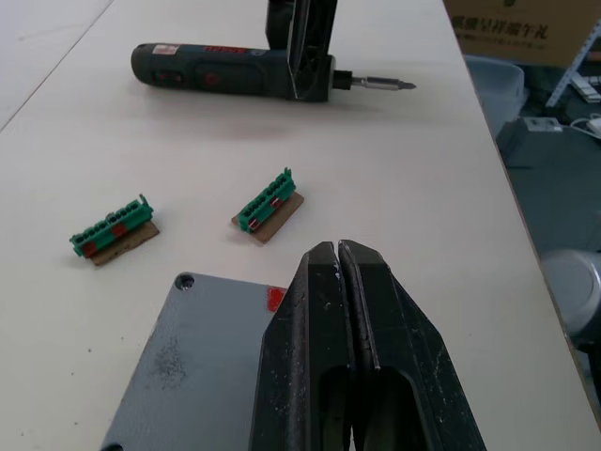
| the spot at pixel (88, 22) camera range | 41.1 centimetres |
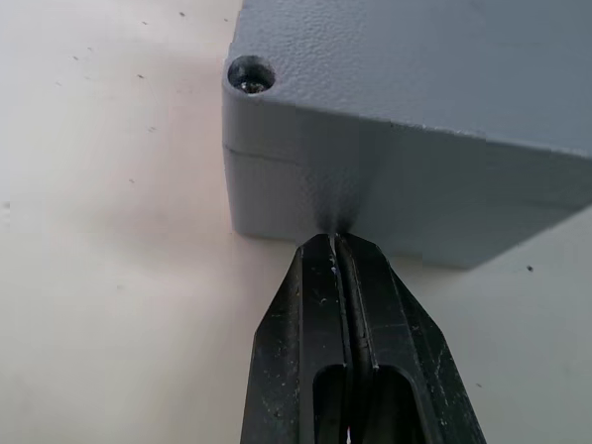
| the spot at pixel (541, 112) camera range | 6.5 centimetres |
